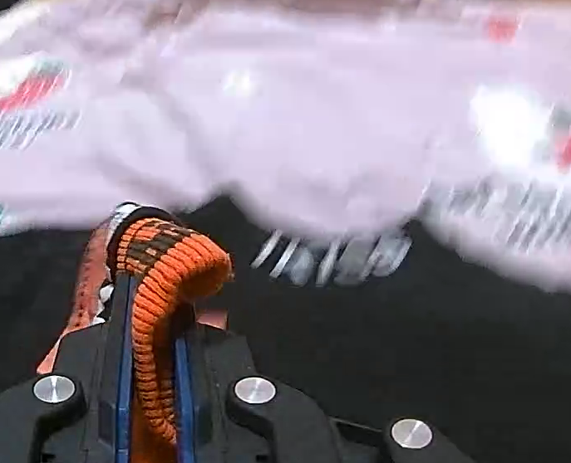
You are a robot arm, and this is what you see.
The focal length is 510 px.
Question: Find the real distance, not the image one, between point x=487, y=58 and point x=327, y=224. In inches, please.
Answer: Somewhere around 12.8 in.

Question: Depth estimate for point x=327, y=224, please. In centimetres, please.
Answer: Looks like 35.7 cm.

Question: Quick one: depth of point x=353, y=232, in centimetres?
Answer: It's roughly 34.9 cm from the lens.

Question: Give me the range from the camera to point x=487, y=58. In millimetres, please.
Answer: Approximately 528 mm.

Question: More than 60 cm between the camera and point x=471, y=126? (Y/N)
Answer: N.

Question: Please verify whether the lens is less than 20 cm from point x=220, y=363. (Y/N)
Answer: Y.

